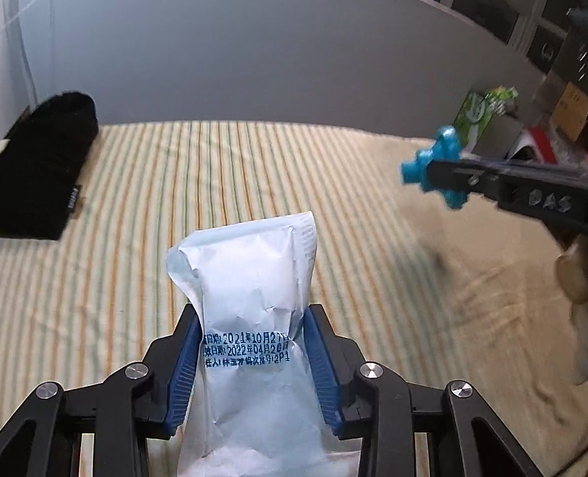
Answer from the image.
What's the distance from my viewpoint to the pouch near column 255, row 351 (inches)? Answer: 4.3 inches
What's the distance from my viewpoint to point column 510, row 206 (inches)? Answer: 4.4 inches
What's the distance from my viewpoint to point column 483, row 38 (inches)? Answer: 23.5 inches
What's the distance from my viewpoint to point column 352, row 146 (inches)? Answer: 12.1 inches
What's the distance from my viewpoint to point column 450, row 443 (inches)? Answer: 2.2 inches
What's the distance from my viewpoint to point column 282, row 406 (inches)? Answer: 4.1 inches
